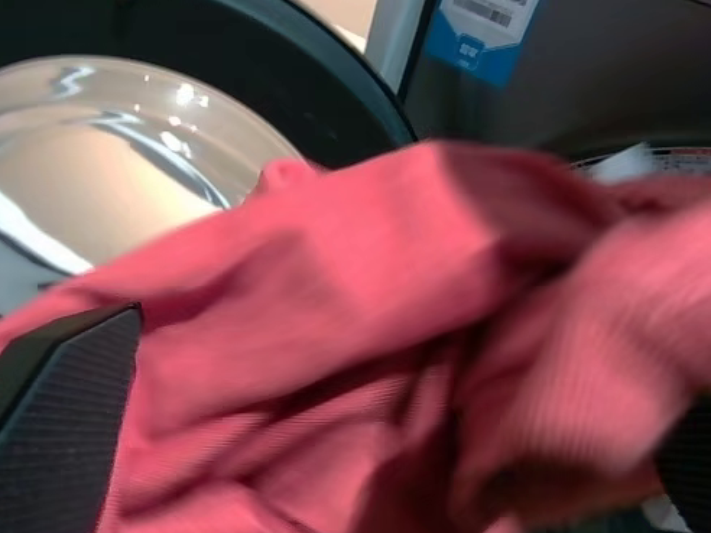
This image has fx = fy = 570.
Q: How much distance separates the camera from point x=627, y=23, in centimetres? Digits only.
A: 31.0
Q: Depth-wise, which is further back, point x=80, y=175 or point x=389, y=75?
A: point x=389, y=75
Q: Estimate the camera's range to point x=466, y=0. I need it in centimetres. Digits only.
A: 34.8
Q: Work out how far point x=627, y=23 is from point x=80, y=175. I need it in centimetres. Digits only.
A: 31.8
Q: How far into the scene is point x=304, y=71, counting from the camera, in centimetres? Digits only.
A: 31.0
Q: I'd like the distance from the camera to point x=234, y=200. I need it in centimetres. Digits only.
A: 34.8
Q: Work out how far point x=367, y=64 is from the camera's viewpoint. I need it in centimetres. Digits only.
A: 33.6
